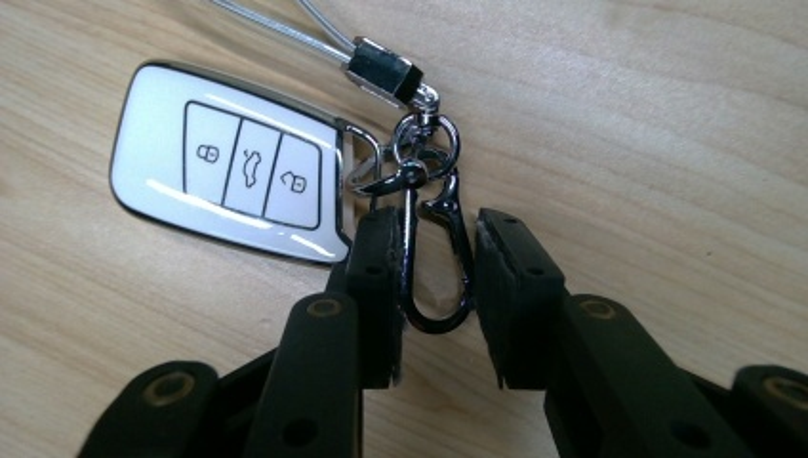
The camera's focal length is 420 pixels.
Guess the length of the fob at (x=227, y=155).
60 millimeters
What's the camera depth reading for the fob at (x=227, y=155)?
104 millimeters
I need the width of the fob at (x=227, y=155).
40 millimeters
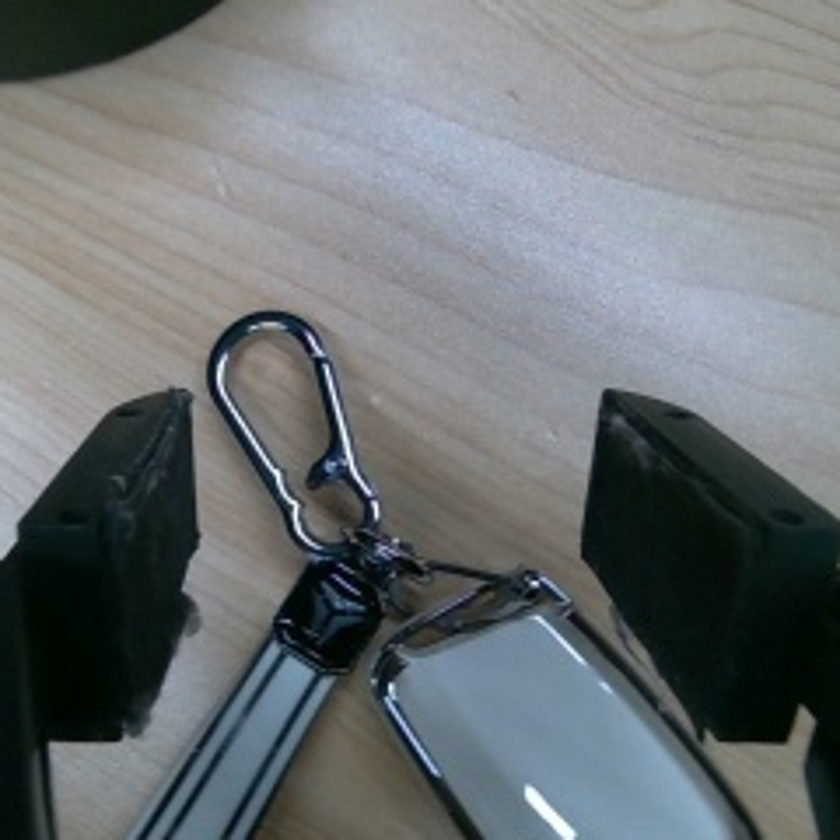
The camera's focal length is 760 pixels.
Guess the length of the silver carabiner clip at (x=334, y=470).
47 millimeters
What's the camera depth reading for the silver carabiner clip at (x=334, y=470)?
138 millimeters
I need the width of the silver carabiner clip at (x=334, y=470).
19 millimeters
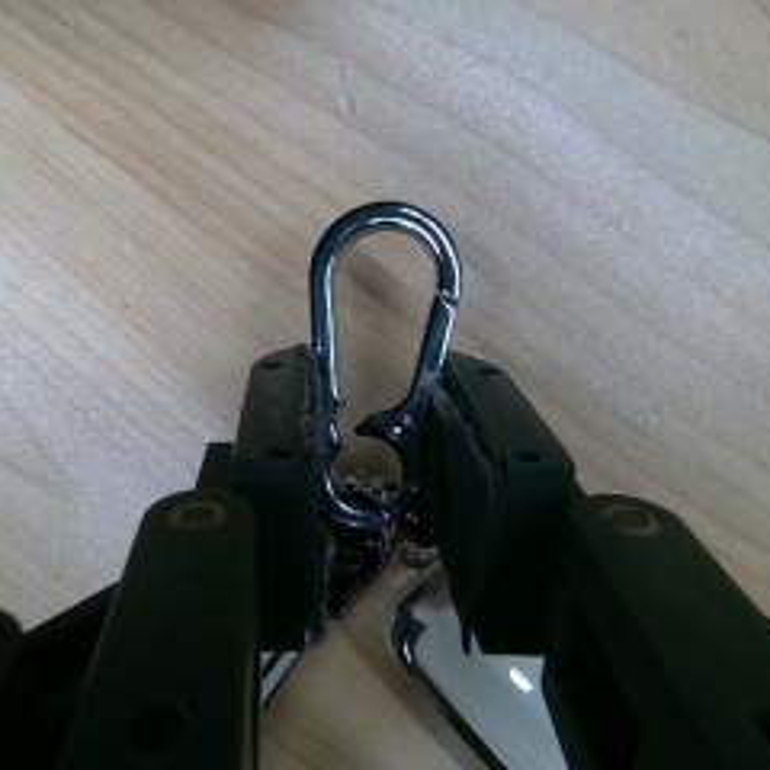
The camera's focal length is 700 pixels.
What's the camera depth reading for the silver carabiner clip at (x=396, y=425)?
96 millimeters
